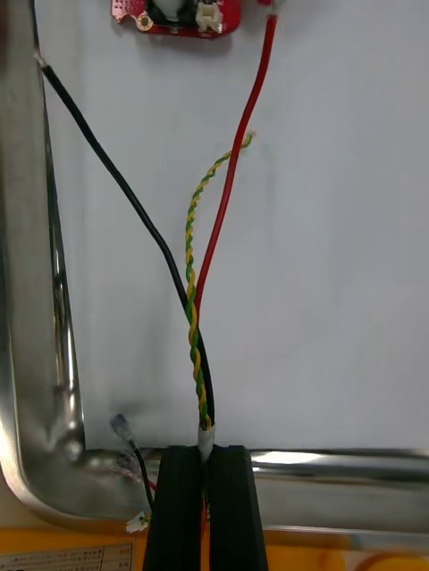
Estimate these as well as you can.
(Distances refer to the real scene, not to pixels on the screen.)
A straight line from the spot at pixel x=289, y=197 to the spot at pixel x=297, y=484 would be 0.142 m long.
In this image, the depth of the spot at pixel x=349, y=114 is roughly 0.144 m.
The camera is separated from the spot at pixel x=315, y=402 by 0.176 m.
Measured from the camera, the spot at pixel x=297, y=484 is 0.178 m away.
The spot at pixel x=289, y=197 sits 0.153 m from the camera.
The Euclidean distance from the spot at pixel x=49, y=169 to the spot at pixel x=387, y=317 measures 0.165 m.
